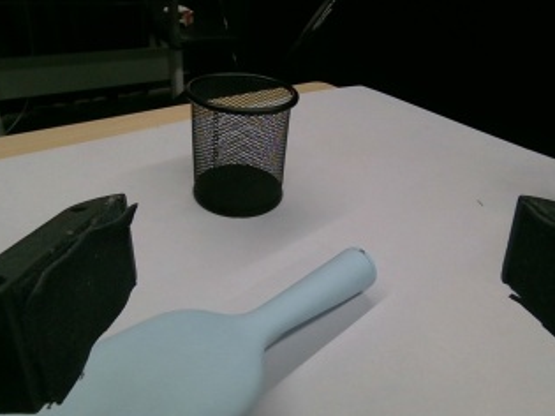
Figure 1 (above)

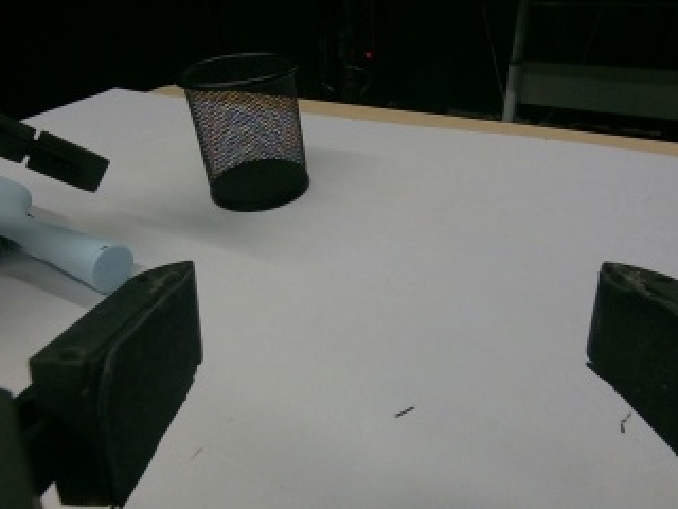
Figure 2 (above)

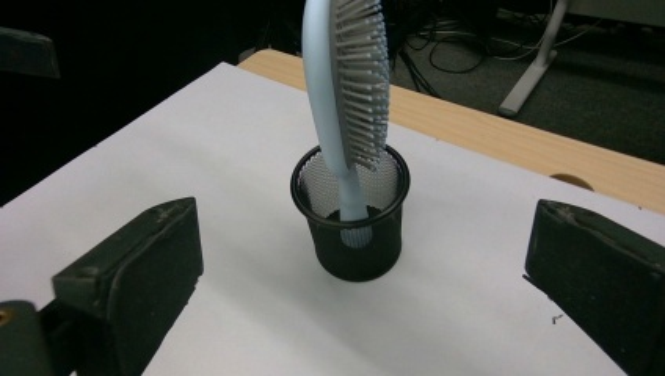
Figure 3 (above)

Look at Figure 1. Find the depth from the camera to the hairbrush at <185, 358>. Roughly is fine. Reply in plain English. From where the picture was taken, the hairbrush at <185, 358> is about 0.18 meters away.
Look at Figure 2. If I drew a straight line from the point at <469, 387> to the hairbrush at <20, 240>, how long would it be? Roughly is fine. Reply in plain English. A straight line from the point at <469, 387> to the hairbrush at <20, 240> would be 0.30 meters long.
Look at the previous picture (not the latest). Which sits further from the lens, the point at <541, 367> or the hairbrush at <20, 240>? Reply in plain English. Of the hairbrush at <20, 240> and the point at <541, 367>, the camera is farther from the hairbrush at <20, 240>.
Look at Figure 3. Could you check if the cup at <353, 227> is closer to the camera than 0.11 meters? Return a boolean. false
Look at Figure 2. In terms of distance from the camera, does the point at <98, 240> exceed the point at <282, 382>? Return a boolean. true
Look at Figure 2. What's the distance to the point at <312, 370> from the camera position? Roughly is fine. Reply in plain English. From the lens, the point at <312, 370> is about 0.23 meters away.
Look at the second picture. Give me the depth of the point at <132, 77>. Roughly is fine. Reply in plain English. Seen from the camera, the point at <132, 77> lies at a depth of 1.36 meters.
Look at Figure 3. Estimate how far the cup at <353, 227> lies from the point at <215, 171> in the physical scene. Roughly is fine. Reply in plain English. The distance of the point at <215, 171> from the cup at <353, 227> is about 0.25 meters.
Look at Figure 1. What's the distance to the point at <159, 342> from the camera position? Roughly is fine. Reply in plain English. The distance from the camera to the point at <159, 342> comes out to 0.18 meters.
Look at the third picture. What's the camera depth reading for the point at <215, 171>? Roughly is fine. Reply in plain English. The distance from the camera to the point at <215, 171> comes out to 0.42 meters.
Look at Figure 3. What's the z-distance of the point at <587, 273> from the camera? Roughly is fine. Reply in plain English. The z-distance from the camera to the point at <587, 273> is 0.07 meters.
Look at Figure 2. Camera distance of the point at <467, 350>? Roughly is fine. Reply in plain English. The camera sees the point at <467, 350> at a depth of 0.23 meters.
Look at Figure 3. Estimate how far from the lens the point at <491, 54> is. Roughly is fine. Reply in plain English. The point at <491, 54> appears at a camera distance of 1.64 meters.
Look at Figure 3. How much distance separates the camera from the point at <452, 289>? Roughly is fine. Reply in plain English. The range from the camera to the point at <452, 289> is 0.29 meters.
